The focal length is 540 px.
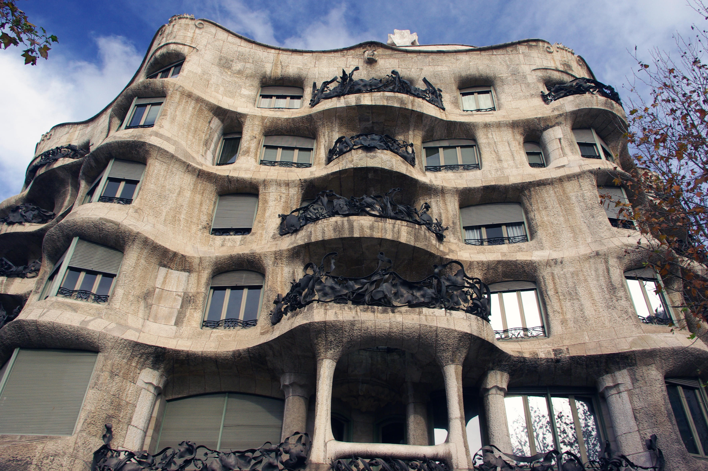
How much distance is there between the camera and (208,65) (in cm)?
2083

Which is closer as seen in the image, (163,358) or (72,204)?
(163,358)

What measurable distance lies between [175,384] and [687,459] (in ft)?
38.7

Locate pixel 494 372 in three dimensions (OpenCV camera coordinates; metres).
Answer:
(3.43, 3.33, 13.05)

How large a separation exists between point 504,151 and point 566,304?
6.25 m

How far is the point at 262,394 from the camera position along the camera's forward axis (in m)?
13.6

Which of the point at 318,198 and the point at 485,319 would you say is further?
the point at 318,198

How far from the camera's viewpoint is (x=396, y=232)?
1461 centimetres

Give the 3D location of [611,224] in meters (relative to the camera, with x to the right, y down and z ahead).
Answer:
(7.54, -0.33, 15.65)

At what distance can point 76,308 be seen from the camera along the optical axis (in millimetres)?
12852

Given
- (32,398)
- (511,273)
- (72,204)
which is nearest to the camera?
(32,398)

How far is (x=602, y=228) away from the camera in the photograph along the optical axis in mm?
15055

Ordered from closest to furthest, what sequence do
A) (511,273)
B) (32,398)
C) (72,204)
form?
(32,398) < (511,273) < (72,204)

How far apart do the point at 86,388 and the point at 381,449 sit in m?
6.73

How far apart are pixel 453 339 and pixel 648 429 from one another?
4.65 meters

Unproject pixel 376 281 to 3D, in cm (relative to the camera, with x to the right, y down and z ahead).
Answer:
(53, 109, 1269)

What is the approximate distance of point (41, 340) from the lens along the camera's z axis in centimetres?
1238

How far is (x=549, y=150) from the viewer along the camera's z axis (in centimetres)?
1798

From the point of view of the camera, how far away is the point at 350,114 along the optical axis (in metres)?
19.1

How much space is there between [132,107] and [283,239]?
8.15m

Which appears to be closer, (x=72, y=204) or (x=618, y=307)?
(x=618, y=307)

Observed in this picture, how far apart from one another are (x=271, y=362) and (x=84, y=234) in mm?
6184

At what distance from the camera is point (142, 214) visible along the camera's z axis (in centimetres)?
1502
